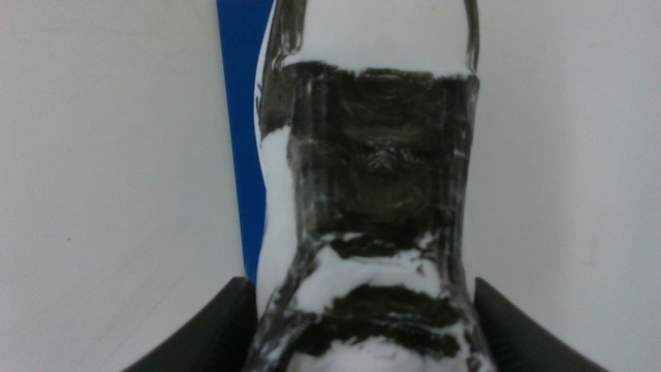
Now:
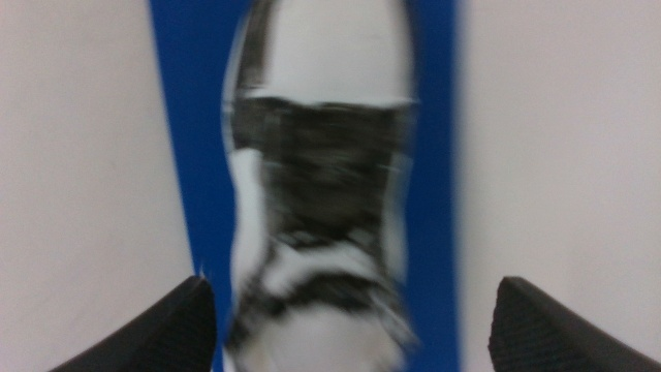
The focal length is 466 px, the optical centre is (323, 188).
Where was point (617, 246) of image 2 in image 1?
[559, 247]
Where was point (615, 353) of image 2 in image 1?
on the gripper
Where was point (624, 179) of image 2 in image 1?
[566, 196]
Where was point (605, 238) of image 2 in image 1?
[551, 241]
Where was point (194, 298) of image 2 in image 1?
on the gripper
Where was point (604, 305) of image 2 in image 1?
[550, 293]
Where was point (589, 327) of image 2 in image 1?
on the gripper
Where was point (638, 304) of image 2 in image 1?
[576, 293]
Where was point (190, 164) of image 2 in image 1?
[247, 170]
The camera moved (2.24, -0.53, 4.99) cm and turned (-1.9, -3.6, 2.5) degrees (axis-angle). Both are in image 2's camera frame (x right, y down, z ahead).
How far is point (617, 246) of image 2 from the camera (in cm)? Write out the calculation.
Match in image 1: (559, 247)
Lens distortion: small
Without the rotation = (559, 247) rotated by (1.9, 3.6, -2.5) degrees = (598, 222)
Disparity in y = 222 - 246 = -24 px
Pixels from centre = 222 - 188 = 34 px
Depth = (focal length × move down - pixels from centre × move ahead) / disparity = (466 × (-0.53) - 34 × 4.99) / (-24) = (-246.98 - 169.66) / (-24) = -416.64 / (-24) = 17.4 cm
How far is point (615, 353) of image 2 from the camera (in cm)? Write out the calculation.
Match in image 1: it moves with the camera, so can't triangulate
Depth by eye ≈ 8.1 cm
